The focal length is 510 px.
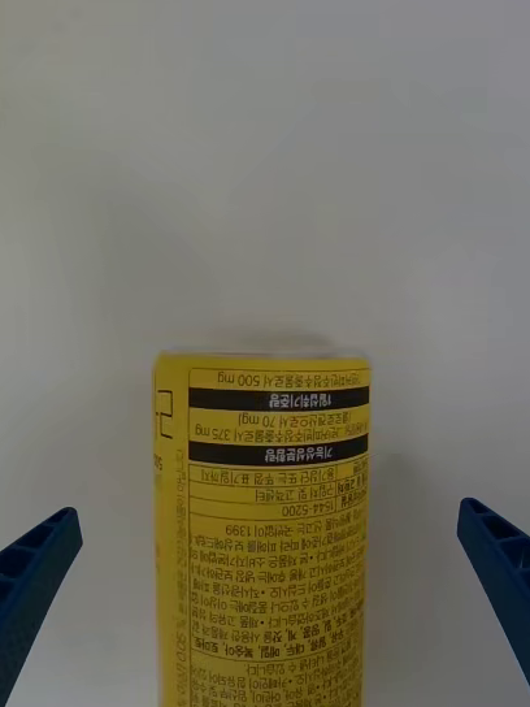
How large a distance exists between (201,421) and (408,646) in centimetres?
11.8

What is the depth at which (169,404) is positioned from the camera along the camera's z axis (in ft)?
0.429

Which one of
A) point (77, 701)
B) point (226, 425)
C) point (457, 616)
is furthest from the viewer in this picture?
point (77, 701)

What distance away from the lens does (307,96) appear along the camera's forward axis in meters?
0.177

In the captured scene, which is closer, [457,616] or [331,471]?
[331,471]

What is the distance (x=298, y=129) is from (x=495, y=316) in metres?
0.092

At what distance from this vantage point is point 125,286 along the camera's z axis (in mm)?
187

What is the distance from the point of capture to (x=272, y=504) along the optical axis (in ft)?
0.400

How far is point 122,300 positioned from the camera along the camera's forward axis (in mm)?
187

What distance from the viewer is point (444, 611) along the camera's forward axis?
171 millimetres

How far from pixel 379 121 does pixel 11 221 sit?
0.451 feet

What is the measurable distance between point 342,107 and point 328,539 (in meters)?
0.140

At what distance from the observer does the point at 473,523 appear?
12.4cm

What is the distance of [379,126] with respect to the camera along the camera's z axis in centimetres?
17.3

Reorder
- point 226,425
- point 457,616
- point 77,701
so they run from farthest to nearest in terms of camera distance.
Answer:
point 77,701 > point 457,616 > point 226,425

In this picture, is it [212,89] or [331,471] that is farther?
[212,89]

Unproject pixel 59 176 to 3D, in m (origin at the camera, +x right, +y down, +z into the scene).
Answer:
(-0.075, -0.065, 0.190)

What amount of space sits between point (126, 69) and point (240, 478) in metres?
0.152

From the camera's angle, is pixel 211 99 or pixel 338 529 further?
pixel 211 99

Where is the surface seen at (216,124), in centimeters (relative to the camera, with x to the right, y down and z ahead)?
(-1.7, -8.0, 18.2)

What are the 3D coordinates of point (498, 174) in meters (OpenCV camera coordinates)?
(0.076, -0.058, 0.167)

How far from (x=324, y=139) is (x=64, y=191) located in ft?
0.313

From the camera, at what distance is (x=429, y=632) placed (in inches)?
6.74
